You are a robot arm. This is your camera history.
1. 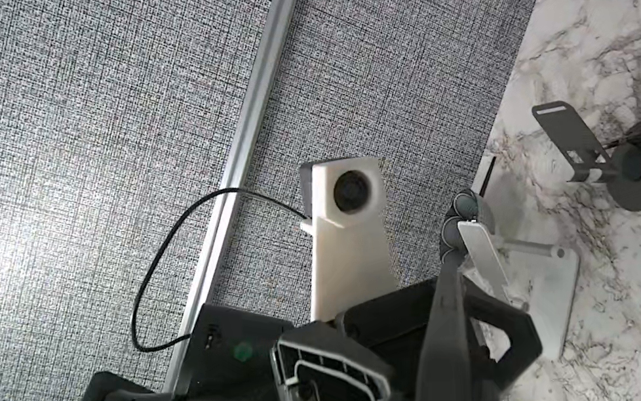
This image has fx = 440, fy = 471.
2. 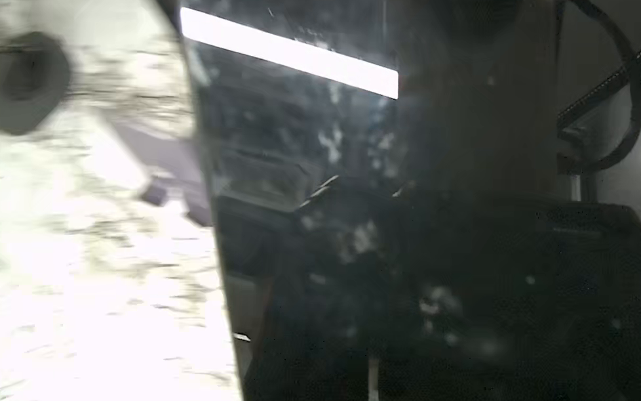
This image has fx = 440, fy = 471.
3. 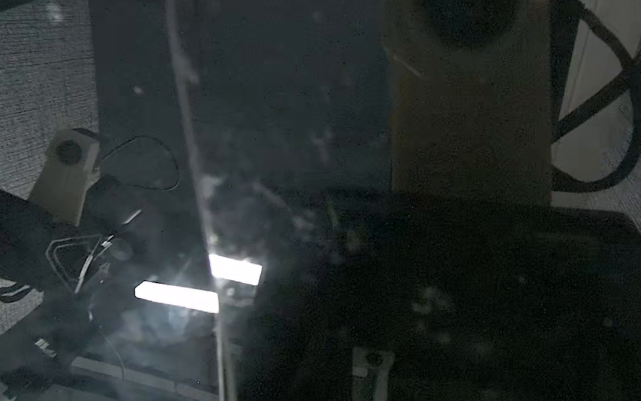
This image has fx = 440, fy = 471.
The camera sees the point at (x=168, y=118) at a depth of 0.09m.
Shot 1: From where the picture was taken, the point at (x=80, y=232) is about 0.80m away.
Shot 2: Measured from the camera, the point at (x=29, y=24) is 0.43m away.
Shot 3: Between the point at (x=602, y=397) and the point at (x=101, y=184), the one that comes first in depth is the point at (x=602, y=397).
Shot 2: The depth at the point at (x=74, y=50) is 0.42m.
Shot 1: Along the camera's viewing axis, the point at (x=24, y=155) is 0.77m out.
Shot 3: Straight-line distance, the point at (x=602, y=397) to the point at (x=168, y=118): 0.09m.
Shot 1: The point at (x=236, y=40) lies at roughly 0.73m from the camera.
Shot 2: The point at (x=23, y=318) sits 0.38m from the camera.
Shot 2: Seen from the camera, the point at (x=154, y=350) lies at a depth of 0.35m.
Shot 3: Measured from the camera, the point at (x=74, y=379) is 0.12m away.
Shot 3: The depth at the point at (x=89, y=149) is 0.10m.
